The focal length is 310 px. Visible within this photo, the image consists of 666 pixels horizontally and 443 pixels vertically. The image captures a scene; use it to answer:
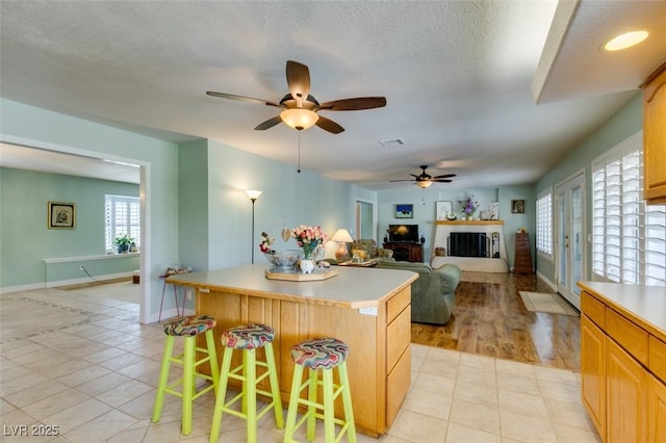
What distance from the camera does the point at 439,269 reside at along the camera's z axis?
4.11m

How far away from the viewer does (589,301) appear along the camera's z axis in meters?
1.95

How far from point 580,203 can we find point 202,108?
530cm

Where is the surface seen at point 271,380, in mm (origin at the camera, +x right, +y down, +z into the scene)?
(-395, 1011, 1962)

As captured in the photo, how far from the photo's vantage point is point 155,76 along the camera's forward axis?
7.88ft

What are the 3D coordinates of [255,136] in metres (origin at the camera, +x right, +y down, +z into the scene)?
(-1.01, -1.11, 4.02)

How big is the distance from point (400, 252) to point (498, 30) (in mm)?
8293

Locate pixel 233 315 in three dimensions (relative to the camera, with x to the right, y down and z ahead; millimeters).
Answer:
(-752, 713, 2330)

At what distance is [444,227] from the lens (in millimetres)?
9461

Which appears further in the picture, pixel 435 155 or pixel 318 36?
pixel 435 155

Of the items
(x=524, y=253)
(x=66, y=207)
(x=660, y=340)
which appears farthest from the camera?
(x=524, y=253)

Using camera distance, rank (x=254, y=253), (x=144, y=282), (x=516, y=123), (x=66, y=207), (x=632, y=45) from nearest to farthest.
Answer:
(x=632, y=45) → (x=516, y=123) → (x=144, y=282) → (x=254, y=253) → (x=66, y=207)

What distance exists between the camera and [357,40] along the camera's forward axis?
6.31 ft

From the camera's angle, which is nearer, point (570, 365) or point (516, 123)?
point (570, 365)

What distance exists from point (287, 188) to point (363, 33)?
4.10m

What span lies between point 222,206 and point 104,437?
9.58 ft

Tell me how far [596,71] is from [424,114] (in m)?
1.59

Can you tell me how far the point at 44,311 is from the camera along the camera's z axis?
4703mm

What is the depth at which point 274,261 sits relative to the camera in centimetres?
249

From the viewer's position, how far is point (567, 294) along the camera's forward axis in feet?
16.7

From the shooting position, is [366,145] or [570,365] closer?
[570,365]

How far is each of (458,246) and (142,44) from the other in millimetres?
9004

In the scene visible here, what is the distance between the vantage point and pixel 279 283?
7.23 feet
